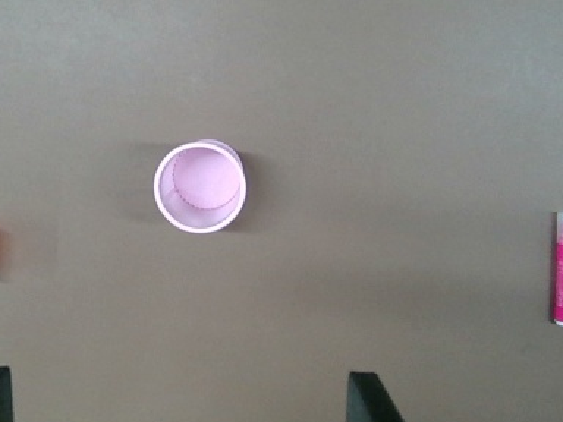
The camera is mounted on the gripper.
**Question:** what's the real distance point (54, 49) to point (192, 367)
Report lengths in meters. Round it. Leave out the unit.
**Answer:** 0.41

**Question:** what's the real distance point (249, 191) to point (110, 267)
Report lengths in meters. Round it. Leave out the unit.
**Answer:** 0.19

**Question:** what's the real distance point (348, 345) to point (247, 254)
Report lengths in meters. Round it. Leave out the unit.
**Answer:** 0.16

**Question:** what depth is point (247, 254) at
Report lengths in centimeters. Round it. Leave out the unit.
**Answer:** 66

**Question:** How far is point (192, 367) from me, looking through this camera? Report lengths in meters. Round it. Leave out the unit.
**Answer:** 0.69

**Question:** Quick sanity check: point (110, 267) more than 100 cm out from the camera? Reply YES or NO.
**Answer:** NO

